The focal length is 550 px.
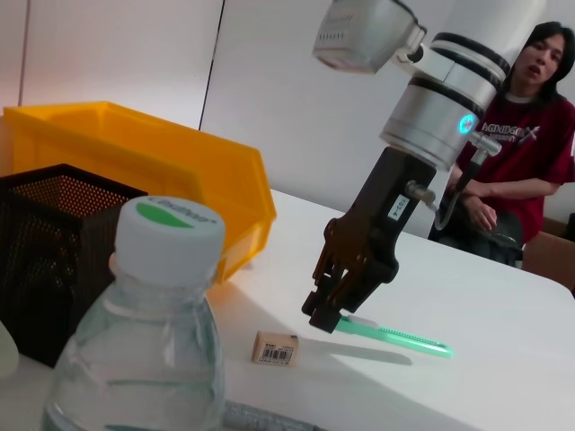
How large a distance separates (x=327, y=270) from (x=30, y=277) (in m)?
0.220

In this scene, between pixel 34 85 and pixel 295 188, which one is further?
pixel 295 188

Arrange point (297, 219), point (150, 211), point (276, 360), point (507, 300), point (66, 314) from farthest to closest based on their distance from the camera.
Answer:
point (297, 219) → point (507, 300) → point (276, 360) → point (66, 314) → point (150, 211)

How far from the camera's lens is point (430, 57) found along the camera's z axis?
38.2cm

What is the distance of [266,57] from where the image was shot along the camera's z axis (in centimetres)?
85.3

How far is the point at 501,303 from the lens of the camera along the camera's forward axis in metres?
0.656

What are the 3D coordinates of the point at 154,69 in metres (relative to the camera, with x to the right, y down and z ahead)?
(-0.164, -0.193, 0.712)

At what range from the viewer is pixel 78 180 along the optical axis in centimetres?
40.2

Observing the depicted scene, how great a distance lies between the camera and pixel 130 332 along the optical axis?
16.3 cm

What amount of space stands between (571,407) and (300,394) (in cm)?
24.9

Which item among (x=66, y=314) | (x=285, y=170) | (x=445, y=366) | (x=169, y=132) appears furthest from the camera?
(x=285, y=170)

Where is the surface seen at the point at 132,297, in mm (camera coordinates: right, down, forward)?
(-44, 24, 163)

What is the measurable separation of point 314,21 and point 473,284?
440 millimetres

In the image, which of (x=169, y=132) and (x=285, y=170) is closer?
(x=169, y=132)

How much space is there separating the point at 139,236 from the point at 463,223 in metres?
1.917

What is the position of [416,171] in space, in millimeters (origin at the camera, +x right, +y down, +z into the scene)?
(98, -34, 400)

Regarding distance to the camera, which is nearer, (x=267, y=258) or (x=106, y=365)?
(x=106, y=365)

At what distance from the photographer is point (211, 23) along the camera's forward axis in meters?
0.832

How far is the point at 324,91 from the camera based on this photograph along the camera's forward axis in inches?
33.20

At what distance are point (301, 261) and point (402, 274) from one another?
13.1cm

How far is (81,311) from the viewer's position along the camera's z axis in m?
0.354

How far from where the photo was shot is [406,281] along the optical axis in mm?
646

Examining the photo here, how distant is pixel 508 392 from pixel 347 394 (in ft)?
0.513
